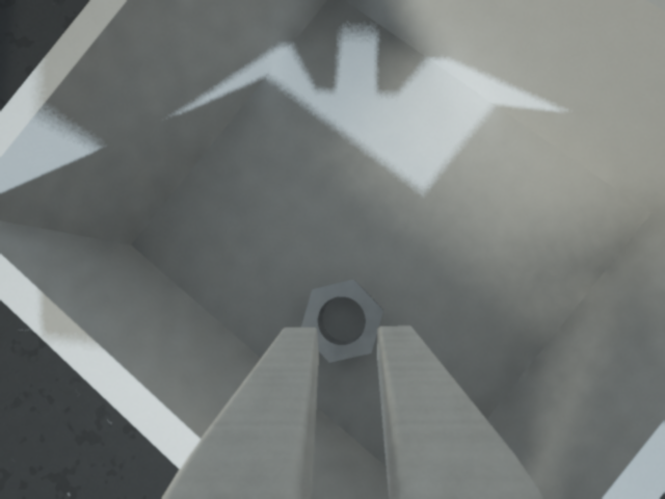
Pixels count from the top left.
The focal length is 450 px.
Measured from the camera, the bin seen at (374,179) is 172 mm away.
The distance between the lens and the spot at pixel (0,418) is 183 mm.
Seen from the camera, the nut seen at (325,339) lies further off than the spot at pixel (149,2) by about 43 mm.
The camera is separated from the spot at pixel (193,147) by 171 mm.
Looking at the spot at pixel (552,125) and the spot at pixel (68,387), what sits nearer the lens is the spot at pixel (552,125).
From the bin seen at (374,179) to the nut seen at (325,339) it is 63 mm.
From where the picture was taken, the spot at pixel (138,194) is about 162 mm away.
Measured in 3D, the distance from the spot at pixel (149,2) to the spot at pixel (0,418) is 172 mm.
